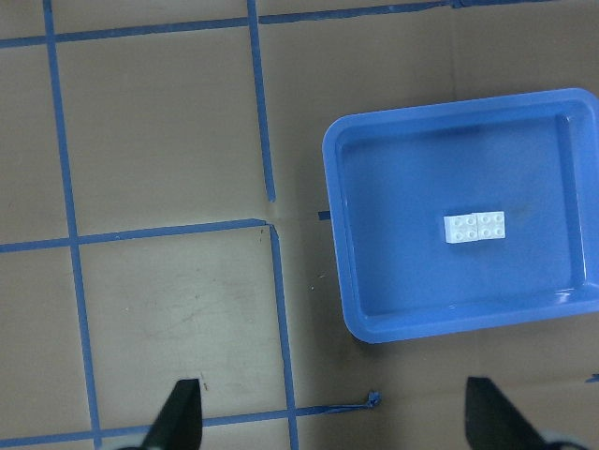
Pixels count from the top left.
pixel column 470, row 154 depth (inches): 20.7
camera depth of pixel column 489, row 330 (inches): 21.1
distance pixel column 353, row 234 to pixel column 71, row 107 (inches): 14.5
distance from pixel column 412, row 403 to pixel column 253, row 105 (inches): 16.3
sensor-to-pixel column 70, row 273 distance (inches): 20.4
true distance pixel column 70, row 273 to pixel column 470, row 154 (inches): 19.8
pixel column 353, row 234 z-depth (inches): 20.7
